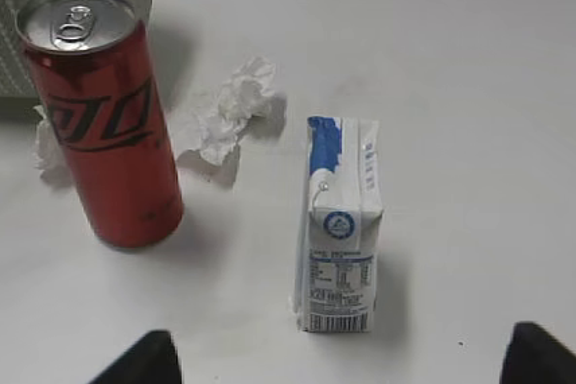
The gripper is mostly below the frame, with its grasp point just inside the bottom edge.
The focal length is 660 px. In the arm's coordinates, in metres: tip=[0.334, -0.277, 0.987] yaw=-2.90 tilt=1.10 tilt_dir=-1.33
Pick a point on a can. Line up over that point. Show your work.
Can: at (82, 33)
Where the gripper would land: below the picture
Error right in the picture ≈ -0.110 m
Error up in the picture ≈ 0.196 m
Picture right, in the arm's axes = (cos(yaw), sin(yaw)) = (cos(-2.90), sin(-2.90)) = (-0.971, -0.239)
Picture up, in the arm's axes = (-sin(yaw), cos(yaw)) = (0.239, -0.971)
Move = error right × picture right + error up × picture up = -0.110 × (-0.971, -0.239) + 0.196 × (0.239, -0.971) = (0.154, -0.164) m
New position = tip + move = (0.334, -0.277) + (0.154, -0.164) = (0.488, -0.441) m
Distance to move = √(0.154² + (-0.164)²) = 0.225 m
Already lined up (within 0.02 m)? 0.225 ≥ 0.02, so no
